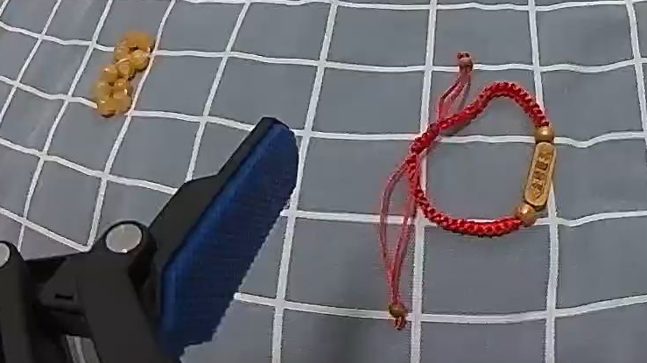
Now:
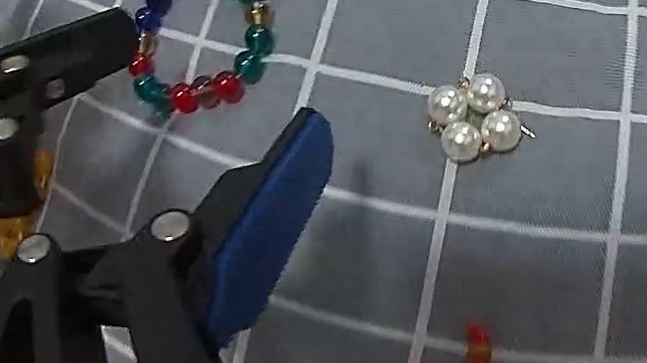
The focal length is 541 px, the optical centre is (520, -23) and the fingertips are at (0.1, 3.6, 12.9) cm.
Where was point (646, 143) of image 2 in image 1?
out of view
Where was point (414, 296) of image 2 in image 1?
[423, 46]
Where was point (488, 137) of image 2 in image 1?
out of view
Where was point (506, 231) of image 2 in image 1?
[471, 8]
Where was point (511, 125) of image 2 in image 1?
out of view
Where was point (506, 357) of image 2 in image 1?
[482, 68]
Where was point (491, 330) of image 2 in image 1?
[471, 54]
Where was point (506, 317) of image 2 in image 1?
[478, 49]
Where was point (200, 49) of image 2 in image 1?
out of view
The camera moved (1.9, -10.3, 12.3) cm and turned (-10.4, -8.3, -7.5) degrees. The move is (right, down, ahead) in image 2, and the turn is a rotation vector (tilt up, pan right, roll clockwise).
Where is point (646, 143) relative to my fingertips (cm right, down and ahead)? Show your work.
In image 1: out of view, so can't triangulate
Estimated depth ≈ 15.3 cm
Right of the camera ≈ 3.8 cm
Down from the camera ≈ 4.9 cm
Offset = (right, down, depth) − fingertips = (3.8, 4.9, 15.3) − (0.1, 3.6, 12.9) = (3.7, 1.3, 2.4) cm
Would the fingertips close on that exact spot? no
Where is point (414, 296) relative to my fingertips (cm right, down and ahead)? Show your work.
In image 1: (423, 46)
Lens distortion: too large to triangulate
Estimated depth ≈ 12.6 cm
Right of the camera ≈ -2.9 cm
Down from the camera ≈ 8.6 cm
Offset = (right, down, depth) − fingertips = (-2.9, 8.6, 12.6) − (0.1, 3.6, 12.9) = (-3.0, 5.0, -0.3) cm
Would the fingertips close on that exact spot? no
